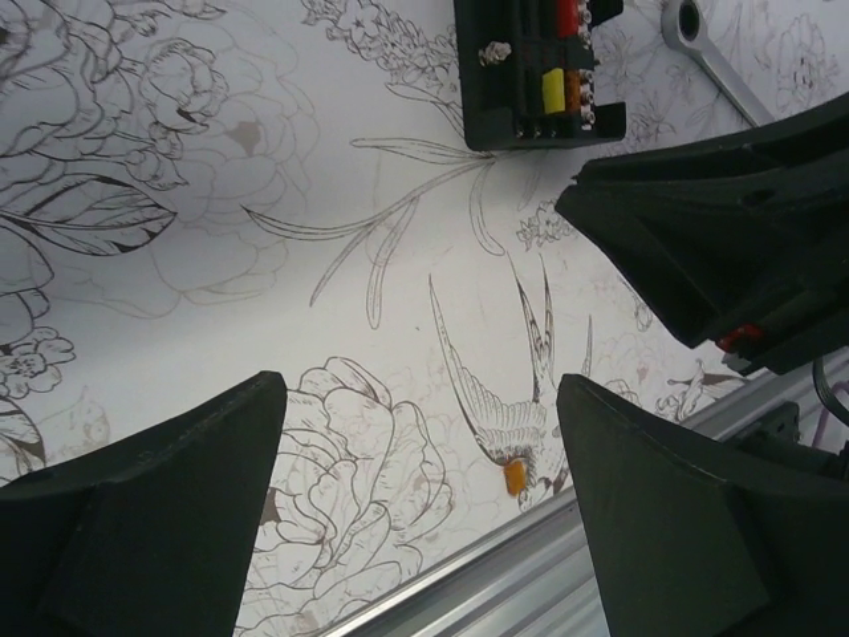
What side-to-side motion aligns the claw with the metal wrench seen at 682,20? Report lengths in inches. Right 7.1 in
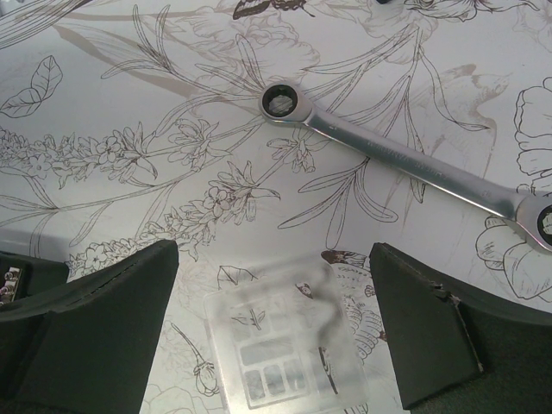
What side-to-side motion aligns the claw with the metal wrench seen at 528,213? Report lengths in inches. Right 6.4 in
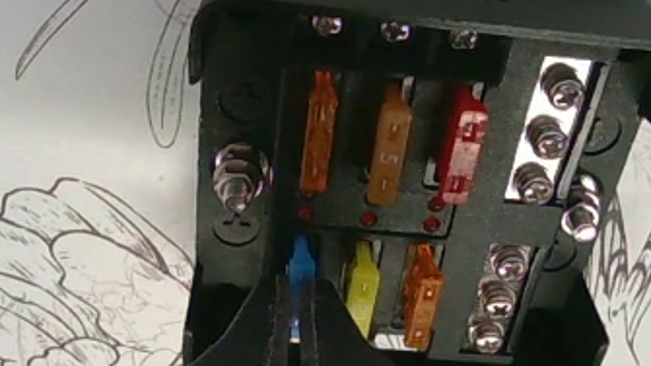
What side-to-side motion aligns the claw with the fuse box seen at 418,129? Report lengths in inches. Right 1.1 in
